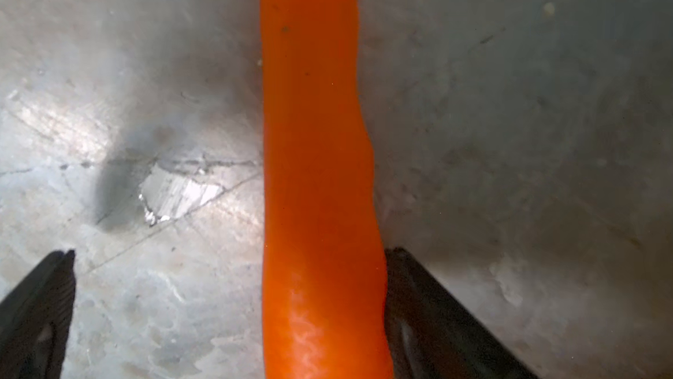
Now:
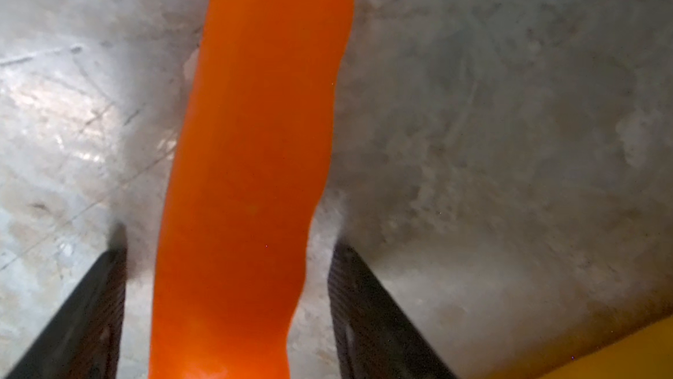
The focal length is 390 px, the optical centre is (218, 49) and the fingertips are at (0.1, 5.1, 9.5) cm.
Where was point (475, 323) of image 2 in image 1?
out of view
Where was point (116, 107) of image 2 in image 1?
[90, 210]
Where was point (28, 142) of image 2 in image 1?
[24, 229]
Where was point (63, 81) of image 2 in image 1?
[53, 188]
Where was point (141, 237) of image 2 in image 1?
[106, 314]
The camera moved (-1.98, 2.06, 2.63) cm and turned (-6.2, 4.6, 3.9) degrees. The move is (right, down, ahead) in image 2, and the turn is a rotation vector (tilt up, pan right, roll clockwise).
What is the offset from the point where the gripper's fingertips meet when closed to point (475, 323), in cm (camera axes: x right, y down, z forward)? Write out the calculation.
In image 1: out of view, so can't triangulate
Depth ≈ 10.5 cm
Right of the camera ≈ 6.9 cm
Down from the camera ≈ 6.9 cm
Offset = (right, down, depth) - fingertips = (6.9, 6.9, 10.5) - (0.1, 5.1, 9.5) = (6.8, 1.8, 1.0) cm
Would the fingertips close on that exact spot? no
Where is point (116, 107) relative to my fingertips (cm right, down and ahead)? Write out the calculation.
In image 1: (90, 210)
Lens distortion: small, but non-square pixels can throw off triangulation
Depth ≈ 8.0 cm
Right of the camera = (x - centre x) * depth / focal length = (116 - 218) * 8.0 / 390 = -2.1 cm
Down from the camera = (y - centre y) * depth / focal length = (107 - 49) * 8.0 / 390 = 1.2 cm
Offset = (right, down, depth) - fingertips = (-2.1, 1.2, 8.0) - (0.1, 5.1, 9.5) = (-2.2, -3.9, -1.5) cm
Would the fingertips close on that exact spot? no
